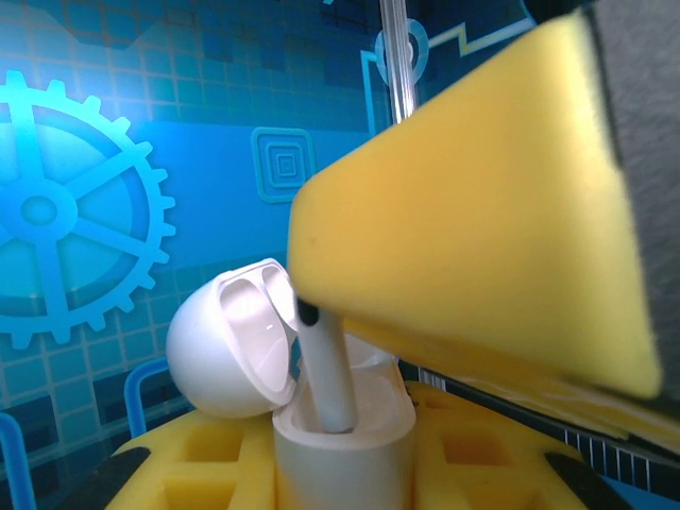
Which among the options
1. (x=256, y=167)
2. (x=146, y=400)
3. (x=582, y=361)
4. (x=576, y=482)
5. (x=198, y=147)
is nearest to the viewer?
(x=582, y=361)

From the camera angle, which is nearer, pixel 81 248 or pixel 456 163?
pixel 456 163

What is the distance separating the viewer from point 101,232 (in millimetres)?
480

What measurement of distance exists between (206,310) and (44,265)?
48.6 centimetres

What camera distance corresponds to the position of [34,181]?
17.26 inches

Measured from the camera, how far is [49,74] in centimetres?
44.9

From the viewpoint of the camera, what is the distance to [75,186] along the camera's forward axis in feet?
1.520

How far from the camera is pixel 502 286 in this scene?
33 millimetres

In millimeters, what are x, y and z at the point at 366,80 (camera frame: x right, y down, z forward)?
(49, -324, 766)

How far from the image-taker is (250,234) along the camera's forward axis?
60.5cm

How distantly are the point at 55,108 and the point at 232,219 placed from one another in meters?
0.238

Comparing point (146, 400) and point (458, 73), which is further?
point (458, 73)

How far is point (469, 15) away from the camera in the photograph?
695 millimetres

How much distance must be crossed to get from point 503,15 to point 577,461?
2.482 feet

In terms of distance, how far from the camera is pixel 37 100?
0.441 m

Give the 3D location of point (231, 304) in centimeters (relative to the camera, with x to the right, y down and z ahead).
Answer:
(-1.8, 0.8, 7.0)

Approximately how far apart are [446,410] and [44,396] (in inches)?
20.18

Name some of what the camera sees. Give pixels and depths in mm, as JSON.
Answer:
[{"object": "white charging case", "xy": [345, 444], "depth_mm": 53}]
